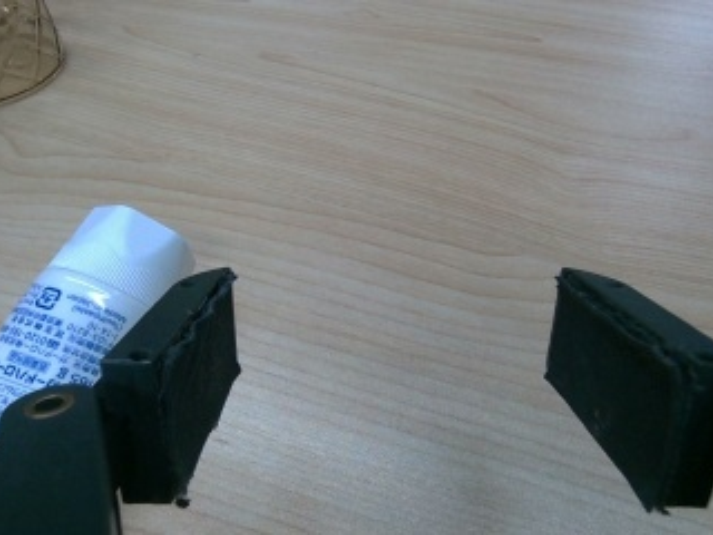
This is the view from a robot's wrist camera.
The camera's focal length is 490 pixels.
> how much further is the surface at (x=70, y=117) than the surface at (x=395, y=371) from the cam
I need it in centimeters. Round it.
approx. 8 cm
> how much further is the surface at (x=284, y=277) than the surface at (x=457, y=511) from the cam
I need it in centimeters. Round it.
approx. 4 cm
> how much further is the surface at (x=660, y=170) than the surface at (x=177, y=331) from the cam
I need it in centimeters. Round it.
approx. 13 cm
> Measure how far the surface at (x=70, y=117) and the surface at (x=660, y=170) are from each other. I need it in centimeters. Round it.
approx. 27 cm
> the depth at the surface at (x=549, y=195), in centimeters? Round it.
approx. 20 cm
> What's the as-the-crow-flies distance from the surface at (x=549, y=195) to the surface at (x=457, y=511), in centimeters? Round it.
approx. 13 cm
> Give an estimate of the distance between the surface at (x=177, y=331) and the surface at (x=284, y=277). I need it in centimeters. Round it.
approx. 10 cm
